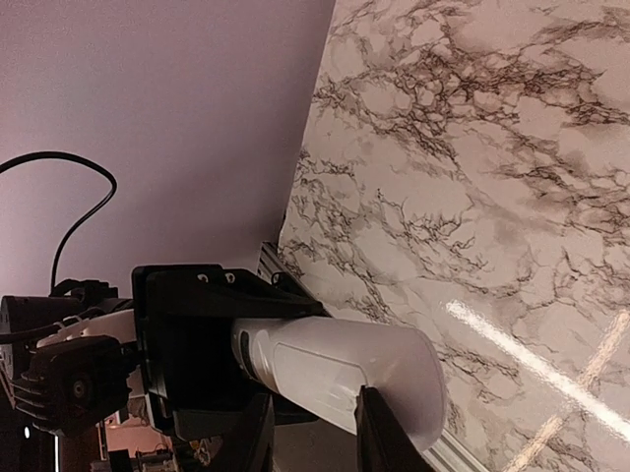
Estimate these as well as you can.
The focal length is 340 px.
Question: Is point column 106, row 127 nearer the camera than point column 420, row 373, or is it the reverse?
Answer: Point column 420, row 373.

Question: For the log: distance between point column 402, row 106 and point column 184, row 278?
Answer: 0.387 m.

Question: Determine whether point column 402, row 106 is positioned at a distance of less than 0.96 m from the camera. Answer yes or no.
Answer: Yes.

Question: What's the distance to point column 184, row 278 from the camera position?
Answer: 0.159 m.

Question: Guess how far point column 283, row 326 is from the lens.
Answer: 0.147 m.

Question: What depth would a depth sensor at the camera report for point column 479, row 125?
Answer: 0.331 m.

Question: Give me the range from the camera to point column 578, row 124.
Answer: 0.233 m.

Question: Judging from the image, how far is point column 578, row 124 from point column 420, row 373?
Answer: 0.296 m.

